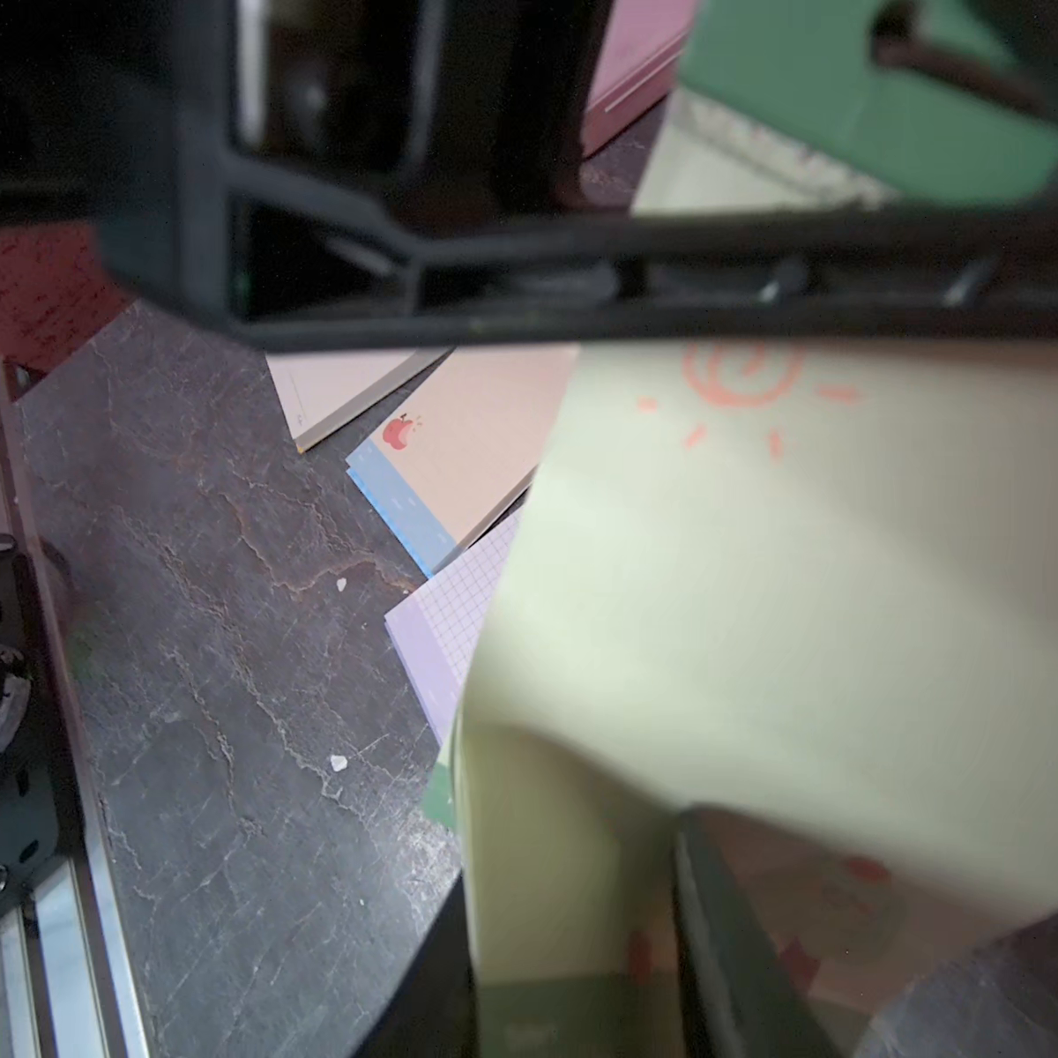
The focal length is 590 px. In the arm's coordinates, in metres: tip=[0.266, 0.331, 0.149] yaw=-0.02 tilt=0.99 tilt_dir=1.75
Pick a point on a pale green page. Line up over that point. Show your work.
Pale green page: pixel (997, 611)
Going straight down, the gripper lands at: (697, 862)
Offset right in the image ≈ 0.057 m
Offset up in the image ≈ 0.022 m
Image right, in the arm's axes = (cos(yaw), sin(yaw)) = (cos(-0.02), sin(-0.02)) = (1.000, -0.020)
Image up, in the arm's axes = (-sin(yaw), cos(yaw)) = (0.020, 1.000)
Move = offset right × image right + offset up × image up = 0.057 × (1.000, -0.020) + 0.022 × (0.020, 1.000) = (0.057, 0.021) m
Goal = tip + move = (0.266, 0.331) + (0.057, 0.021) = (0.323, 0.352) m
Length of the move = √(0.057² + 0.021²) = 0.061 m
Lined up before moving (within 0.02 m)? 0.061 ≥ 0.02, so no
